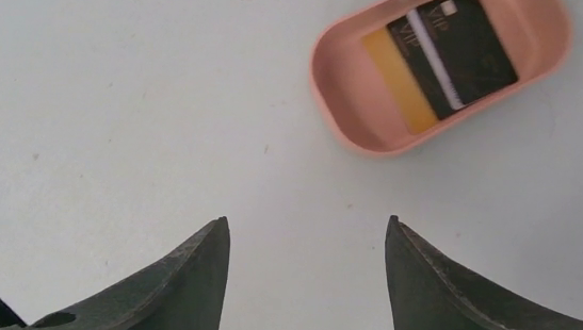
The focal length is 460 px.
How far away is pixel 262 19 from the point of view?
0.360m

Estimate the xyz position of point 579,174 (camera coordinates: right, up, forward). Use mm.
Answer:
(227, -7, 350)

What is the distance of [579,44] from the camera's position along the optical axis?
0.363 m

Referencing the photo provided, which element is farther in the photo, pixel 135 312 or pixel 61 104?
pixel 61 104

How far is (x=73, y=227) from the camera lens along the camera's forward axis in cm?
33.9

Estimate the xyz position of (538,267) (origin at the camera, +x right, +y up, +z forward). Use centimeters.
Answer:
(19.0, -7.9, 34.1)

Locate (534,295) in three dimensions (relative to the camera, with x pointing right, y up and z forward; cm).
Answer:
(18.6, -10.0, 33.9)

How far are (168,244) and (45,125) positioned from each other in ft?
0.419

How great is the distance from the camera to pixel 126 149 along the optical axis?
34.6cm

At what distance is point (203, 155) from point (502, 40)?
9.81 inches

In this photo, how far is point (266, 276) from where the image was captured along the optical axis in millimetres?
337

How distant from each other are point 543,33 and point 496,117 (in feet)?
0.235

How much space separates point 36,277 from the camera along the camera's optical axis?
0.334m

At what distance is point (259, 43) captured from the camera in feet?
1.173

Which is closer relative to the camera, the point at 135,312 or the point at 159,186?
the point at 135,312

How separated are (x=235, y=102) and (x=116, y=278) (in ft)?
0.509

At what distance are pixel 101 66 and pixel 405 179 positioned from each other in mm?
245

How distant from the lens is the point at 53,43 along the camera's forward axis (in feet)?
1.164

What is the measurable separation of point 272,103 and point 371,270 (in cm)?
14.6

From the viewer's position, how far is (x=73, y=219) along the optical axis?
33.9cm

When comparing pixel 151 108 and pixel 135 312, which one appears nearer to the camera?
pixel 135 312
